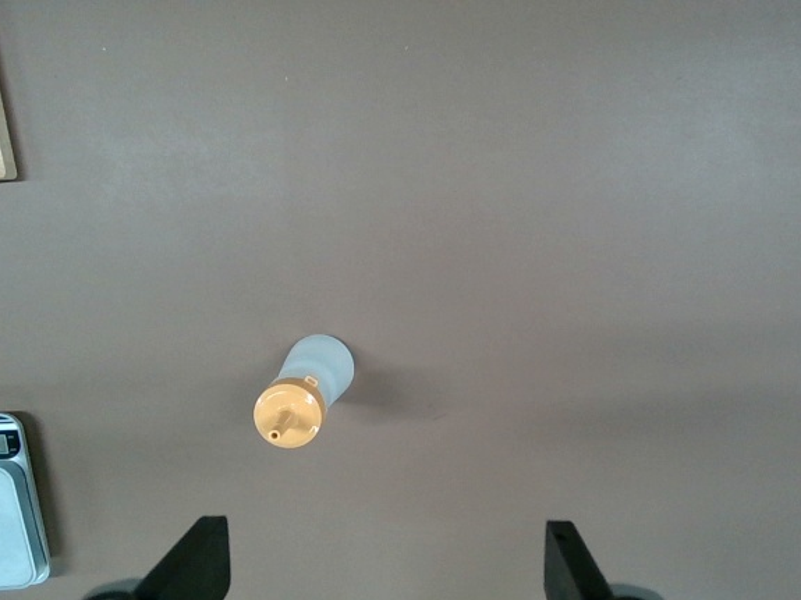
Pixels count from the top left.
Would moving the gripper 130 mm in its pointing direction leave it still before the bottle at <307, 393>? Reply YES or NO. YES.
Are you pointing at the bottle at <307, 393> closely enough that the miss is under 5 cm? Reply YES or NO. NO.
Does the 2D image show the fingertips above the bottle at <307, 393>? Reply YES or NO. NO.
